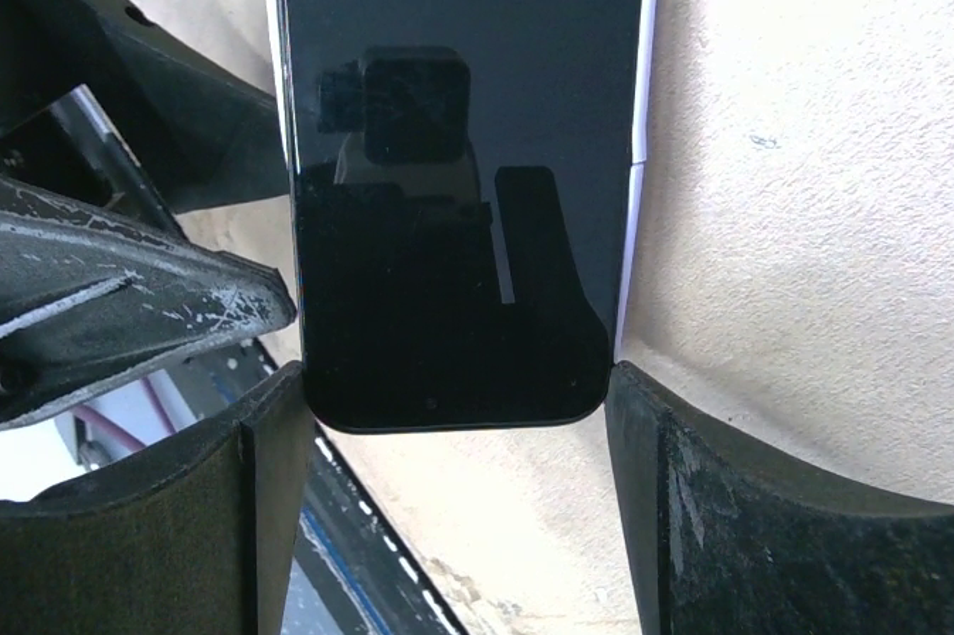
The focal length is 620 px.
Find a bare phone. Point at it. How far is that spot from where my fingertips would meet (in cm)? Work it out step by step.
Where the fingertips would meet: at (461, 373), depth ~ 15.0 cm
Bare phone: at (458, 91), depth ~ 12.1 cm
Forward = object depth - fingertip depth = 12.1 - 15.0 = -2.9 cm
Right of the fingertips ~ 0.0 cm
Down from the fingertips ~ -5.8 cm
Straight-line distance = sqrt(forward**2 + right**2 + down**2) = sqrt((-2.9)**2 + 0.0**2 + (-5.8)**2) = 6.5 cm
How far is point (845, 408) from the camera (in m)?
0.130
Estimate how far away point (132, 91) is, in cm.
19.0
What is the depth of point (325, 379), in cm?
13.6
